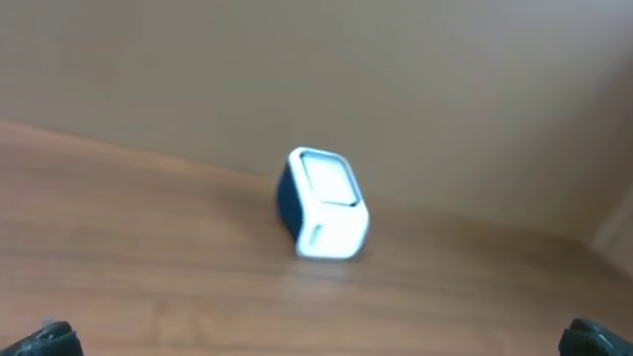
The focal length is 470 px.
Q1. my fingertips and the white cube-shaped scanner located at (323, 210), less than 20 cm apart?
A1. no

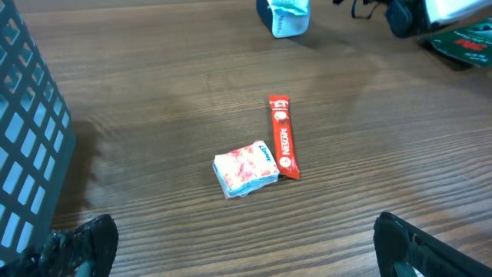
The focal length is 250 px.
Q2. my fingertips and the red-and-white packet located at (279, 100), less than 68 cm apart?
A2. yes

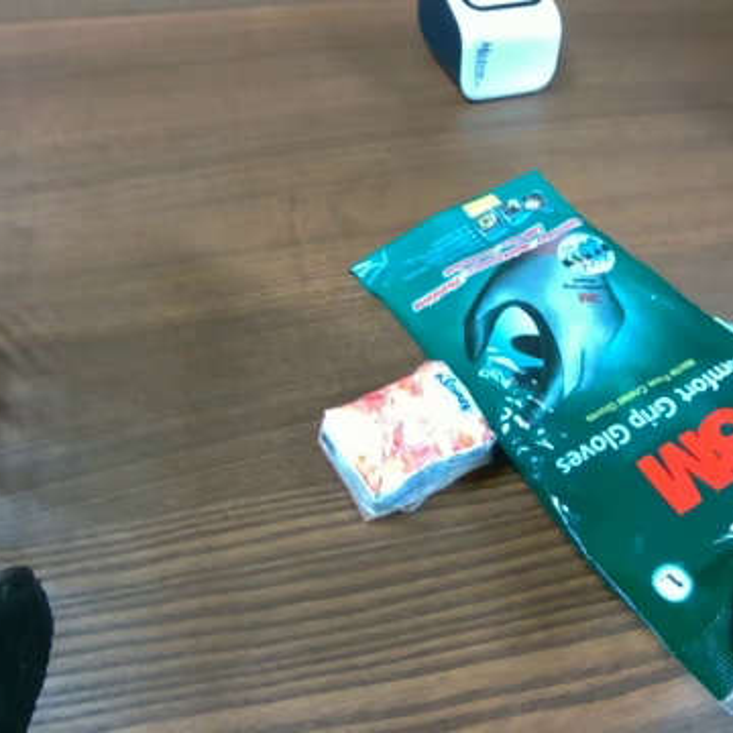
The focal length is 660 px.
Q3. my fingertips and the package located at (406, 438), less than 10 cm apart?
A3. no

